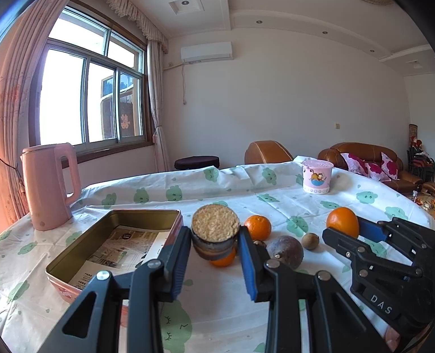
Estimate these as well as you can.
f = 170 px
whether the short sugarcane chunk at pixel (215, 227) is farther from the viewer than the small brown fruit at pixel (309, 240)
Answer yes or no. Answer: No
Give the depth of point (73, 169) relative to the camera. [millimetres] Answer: The depth of point (73, 169) is 333 mm.
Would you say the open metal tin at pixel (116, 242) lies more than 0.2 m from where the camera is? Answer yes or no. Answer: Yes
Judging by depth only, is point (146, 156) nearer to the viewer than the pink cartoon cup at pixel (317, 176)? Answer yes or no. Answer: No
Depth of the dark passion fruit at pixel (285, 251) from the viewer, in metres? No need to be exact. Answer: The depth of the dark passion fruit at pixel (285, 251) is 0.17 m.
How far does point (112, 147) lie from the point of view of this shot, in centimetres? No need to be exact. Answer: Point (112, 147) sits 149 cm from the camera.
